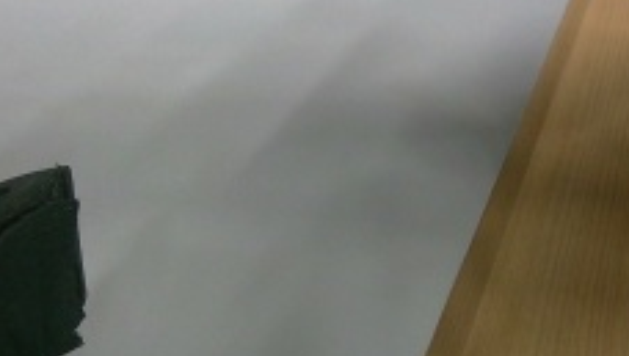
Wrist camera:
greater camera distance (the spot at 343,321, the spot at 20,164) ... The spot at 20,164
z offset the spot at 335,142 from the spot at 95,222 ... 3.4 cm
spatial distance the spot at 539,15 to the spot at 335,142 ... 14.0 cm
